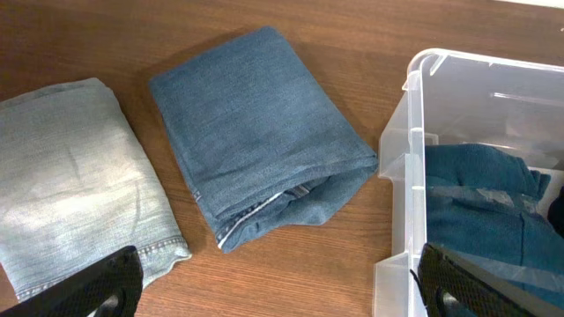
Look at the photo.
Who's closer to the camera, point x=42, y=271 or point x=391, y=98? -> Of point x=42, y=271 and point x=391, y=98, the shallower in depth is point x=42, y=271.
Is the gap between the camera and point x=330, y=29 smaller than 250 mm? Return a boolean. -> False
Where along the depth axis is point x=433, y=84, counting from the camera in mm? -> Point x=433, y=84 has a depth from the camera of 292 mm.
Please compute the straight-line distance between point x=198, y=95 and point x=211, y=107. [mm] -> From point x=198, y=95 to point x=211, y=107 it is 22 mm.
Quick one: how much further out is point x=198, y=95 than point x=428, y=185 in mm? -> Depth-wise, point x=198, y=95 exceeds point x=428, y=185 by 46 mm.
How far is point x=211, y=107 from me, looking through this camera in mm? -> The picture puts point x=211, y=107 at a depth of 336 mm.
